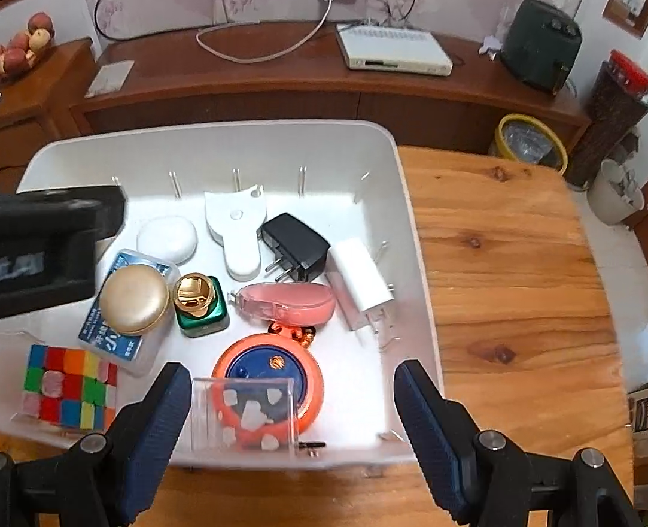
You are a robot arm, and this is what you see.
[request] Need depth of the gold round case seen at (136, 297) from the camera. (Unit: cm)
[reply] ~23.1 cm.
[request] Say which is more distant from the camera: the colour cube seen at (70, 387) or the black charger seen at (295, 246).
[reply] The black charger.
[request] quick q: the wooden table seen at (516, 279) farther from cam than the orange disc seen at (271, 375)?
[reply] Yes.
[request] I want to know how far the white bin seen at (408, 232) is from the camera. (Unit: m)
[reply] ~0.240 m.
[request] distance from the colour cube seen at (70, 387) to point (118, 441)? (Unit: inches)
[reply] ~6.7 in.
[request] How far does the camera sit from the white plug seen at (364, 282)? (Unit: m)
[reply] ~0.256 m.
